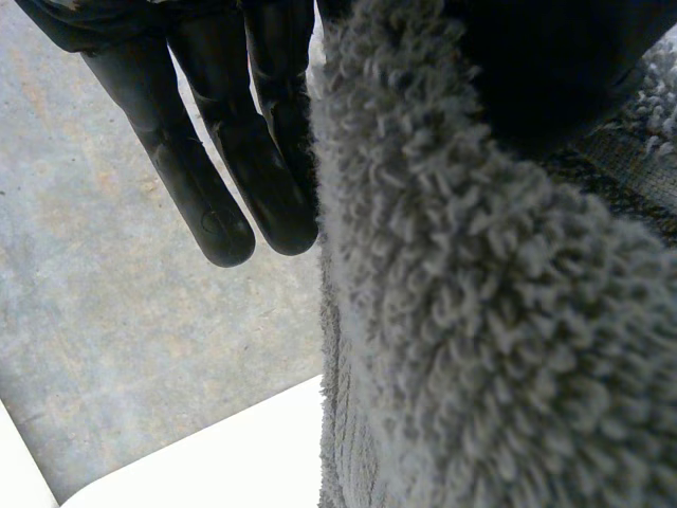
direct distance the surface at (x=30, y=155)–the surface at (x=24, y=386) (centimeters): 35.6
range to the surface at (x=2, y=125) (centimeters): 60.3
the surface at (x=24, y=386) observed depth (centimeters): 63.8
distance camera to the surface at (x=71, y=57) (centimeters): 61.7
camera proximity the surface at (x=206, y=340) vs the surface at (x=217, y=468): surface at (x=217, y=468)
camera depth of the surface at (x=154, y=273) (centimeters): 67.3
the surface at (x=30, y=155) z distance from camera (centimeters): 61.6
